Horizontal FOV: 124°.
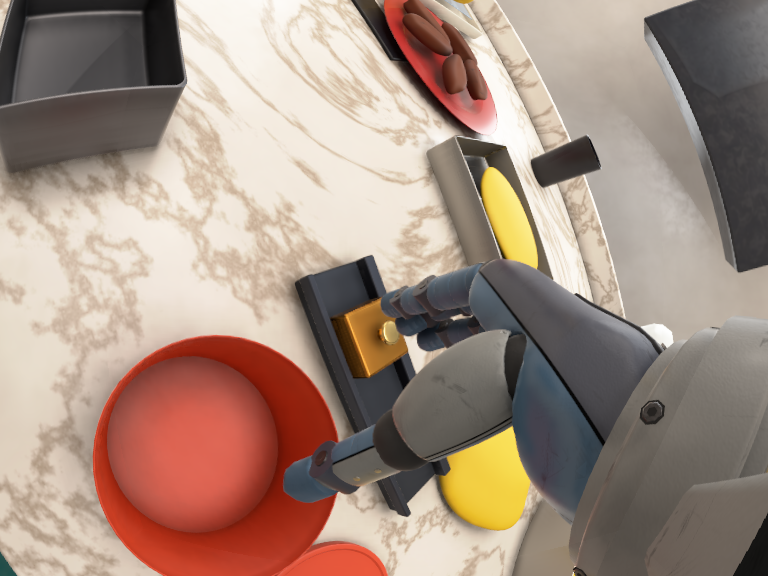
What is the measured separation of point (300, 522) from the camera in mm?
191

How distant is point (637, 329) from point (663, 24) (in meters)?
1.352

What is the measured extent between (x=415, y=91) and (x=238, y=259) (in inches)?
16.88

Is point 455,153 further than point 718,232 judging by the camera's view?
No

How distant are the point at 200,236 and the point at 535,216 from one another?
2.470ft

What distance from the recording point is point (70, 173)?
6.76 inches

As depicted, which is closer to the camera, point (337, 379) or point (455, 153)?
point (337, 379)

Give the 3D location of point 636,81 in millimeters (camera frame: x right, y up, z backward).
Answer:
(1238, 1012, -1228)

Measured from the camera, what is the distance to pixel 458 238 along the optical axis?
0.496m

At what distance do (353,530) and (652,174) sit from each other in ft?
6.163

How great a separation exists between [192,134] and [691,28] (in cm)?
138.9

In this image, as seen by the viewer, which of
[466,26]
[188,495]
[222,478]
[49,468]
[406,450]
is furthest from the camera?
[466,26]

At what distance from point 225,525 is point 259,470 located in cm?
5.2

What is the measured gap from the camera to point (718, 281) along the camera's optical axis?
1220 mm

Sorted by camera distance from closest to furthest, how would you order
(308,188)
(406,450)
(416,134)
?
1. (406,450)
2. (308,188)
3. (416,134)

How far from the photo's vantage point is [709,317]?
4.218ft

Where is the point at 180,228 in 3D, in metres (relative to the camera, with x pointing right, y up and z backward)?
(-0.150, 0.044, -0.231)

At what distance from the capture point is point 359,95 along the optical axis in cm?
41.4

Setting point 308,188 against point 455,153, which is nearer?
point 308,188

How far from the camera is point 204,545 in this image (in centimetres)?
16.8

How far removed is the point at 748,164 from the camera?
0.641m

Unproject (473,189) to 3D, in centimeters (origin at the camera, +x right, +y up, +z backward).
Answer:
(12.1, 13.3, -45.8)

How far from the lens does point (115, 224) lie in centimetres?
19.5
